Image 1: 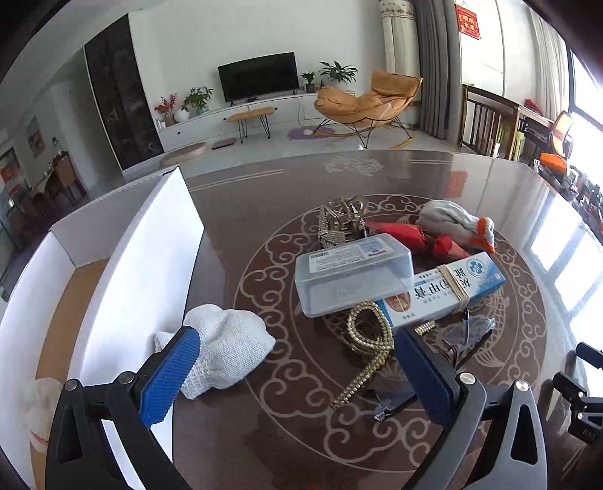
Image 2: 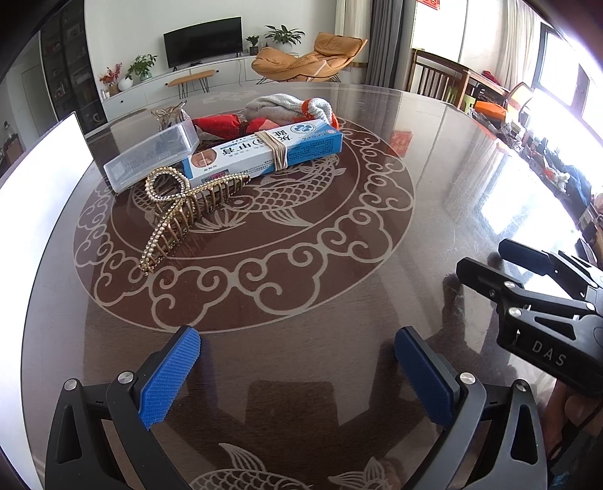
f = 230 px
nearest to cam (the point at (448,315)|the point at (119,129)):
point at (448,315)
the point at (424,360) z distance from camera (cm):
7.7
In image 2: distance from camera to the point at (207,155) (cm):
17.1
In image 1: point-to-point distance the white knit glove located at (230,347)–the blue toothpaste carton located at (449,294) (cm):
19.5
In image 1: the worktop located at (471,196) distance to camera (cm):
32.2
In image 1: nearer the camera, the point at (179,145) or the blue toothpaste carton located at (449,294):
blue toothpaste carton located at (449,294)
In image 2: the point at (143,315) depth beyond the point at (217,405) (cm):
2.4
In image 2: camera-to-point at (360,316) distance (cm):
12.0
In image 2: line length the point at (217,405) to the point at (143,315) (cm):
7.0
